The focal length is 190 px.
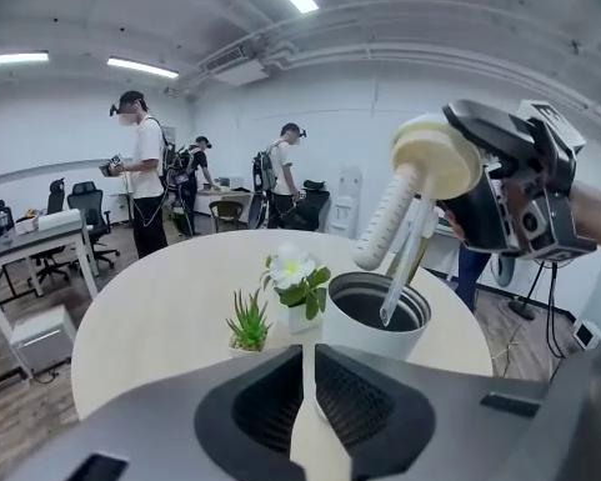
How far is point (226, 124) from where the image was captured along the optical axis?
357.6 cm

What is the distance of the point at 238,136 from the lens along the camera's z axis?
3.484 metres

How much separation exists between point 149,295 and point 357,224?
8.586 ft

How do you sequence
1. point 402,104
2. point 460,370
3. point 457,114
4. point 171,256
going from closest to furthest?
point 457,114 → point 460,370 → point 171,256 → point 402,104

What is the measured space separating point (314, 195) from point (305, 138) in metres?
1.012

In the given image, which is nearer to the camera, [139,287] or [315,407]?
[315,407]

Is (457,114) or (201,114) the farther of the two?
(201,114)

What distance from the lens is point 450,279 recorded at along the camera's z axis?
204.3 centimetres

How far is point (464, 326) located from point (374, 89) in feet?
10.246

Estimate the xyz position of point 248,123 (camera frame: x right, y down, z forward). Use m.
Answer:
(-1.020, -2.287, 3.324)

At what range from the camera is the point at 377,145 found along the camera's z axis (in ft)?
7.753

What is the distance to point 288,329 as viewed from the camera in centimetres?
31.4

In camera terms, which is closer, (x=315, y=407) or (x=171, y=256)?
(x=315, y=407)

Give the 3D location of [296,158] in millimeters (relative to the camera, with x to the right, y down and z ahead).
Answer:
(-66, -1345, 2960)

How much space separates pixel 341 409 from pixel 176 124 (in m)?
5.535

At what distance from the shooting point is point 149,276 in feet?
1.394

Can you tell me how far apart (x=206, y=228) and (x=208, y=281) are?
3.493 metres

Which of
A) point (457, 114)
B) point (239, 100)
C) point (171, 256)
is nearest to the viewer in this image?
point (457, 114)

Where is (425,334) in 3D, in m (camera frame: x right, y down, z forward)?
(0.248, 0.183, 0.303)

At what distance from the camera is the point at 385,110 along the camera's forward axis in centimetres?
222.2

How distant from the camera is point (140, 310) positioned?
30.5 cm

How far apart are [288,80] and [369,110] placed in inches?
62.71

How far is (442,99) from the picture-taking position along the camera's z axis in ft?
5.942
